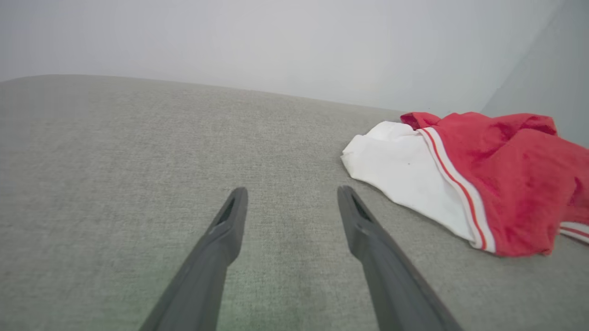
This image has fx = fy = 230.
**how far is pixel 188,120 from pixel 404,198 in real life**
0.227 metres

**Which is farther away in this picture, pixel 50,251 or pixel 404,198?**
pixel 404,198

**am i right that pixel 188,120 is further from camera than pixel 452,220
(Y/N)**
Y

**Pixel 272,281 nearer to the lens than pixel 191,204? (Y/N)**
Y

